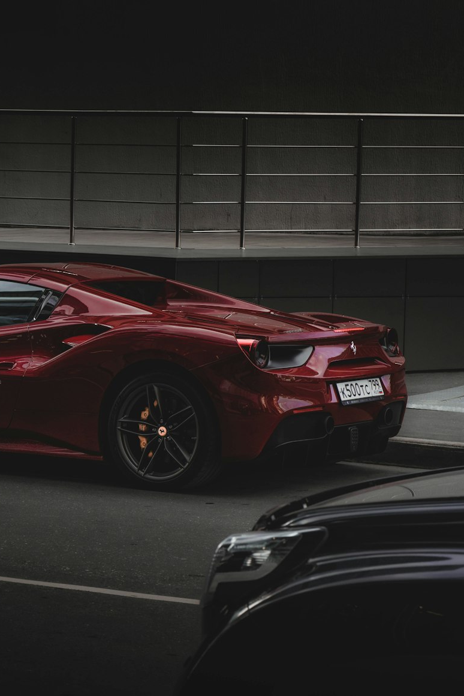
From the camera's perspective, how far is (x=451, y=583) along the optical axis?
4.41 m

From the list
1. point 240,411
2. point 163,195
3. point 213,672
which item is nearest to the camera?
point 213,672

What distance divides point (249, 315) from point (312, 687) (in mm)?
9956

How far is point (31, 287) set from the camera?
14.5m

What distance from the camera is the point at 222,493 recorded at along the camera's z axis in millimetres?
13758

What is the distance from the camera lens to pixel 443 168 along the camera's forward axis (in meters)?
28.4

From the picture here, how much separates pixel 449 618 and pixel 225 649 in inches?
25.1

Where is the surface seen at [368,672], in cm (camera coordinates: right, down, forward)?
(27, 64, 439)

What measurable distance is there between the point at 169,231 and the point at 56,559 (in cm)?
1612

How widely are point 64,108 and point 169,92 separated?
1.40 meters

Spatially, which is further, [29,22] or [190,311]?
[29,22]

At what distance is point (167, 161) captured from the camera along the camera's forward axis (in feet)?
89.2

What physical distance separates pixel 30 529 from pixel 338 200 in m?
16.3

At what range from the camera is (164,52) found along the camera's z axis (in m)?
27.2

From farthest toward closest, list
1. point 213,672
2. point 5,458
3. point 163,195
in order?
1. point 163,195
2. point 5,458
3. point 213,672

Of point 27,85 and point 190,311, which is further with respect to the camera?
point 27,85

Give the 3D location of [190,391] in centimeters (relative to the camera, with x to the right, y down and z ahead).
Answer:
(-24, 26, 1320)

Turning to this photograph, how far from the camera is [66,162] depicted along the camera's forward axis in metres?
27.6

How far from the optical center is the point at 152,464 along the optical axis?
13573 millimetres

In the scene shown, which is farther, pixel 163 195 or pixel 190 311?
pixel 163 195

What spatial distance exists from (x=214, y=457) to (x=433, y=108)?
15.9 metres

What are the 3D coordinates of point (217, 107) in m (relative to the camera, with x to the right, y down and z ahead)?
(-0.18, -2.95, 27.33)

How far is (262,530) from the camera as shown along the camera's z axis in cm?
558
